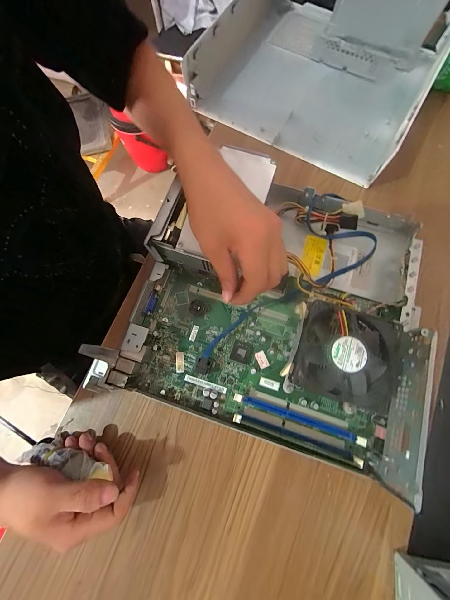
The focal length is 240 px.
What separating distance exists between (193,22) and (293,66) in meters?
0.525

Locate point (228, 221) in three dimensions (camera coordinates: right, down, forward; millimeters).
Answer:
(3, -63, 195)

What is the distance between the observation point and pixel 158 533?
27.6 centimetres

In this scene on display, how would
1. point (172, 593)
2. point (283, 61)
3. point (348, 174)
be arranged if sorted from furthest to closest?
point (283, 61)
point (348, 174)
point (172, 593)

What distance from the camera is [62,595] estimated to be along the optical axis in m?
0.266

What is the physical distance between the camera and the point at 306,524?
0.275m

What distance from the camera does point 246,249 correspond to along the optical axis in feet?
0.651

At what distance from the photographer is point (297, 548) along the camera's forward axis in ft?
0.888

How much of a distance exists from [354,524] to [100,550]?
28.6 cm

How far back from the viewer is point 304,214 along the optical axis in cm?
34.2

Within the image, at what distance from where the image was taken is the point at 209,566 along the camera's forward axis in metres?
0.271

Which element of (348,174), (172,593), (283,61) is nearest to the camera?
(172,593)

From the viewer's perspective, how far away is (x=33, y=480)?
23.0 centimetres

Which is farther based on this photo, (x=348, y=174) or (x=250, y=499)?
(x=348, y=174)

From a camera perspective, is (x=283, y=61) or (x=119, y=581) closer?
(x=119, y=581)

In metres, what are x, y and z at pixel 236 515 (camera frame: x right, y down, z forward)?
(0.013, 0.248, 0.280)

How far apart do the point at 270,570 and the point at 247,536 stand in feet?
0.127

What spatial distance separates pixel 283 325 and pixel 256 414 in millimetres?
115

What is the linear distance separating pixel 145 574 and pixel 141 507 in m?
0.063

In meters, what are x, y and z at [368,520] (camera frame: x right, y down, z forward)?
(0.161, 0.247, 0.272)

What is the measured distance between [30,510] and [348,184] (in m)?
0.545

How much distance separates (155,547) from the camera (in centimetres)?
27.3
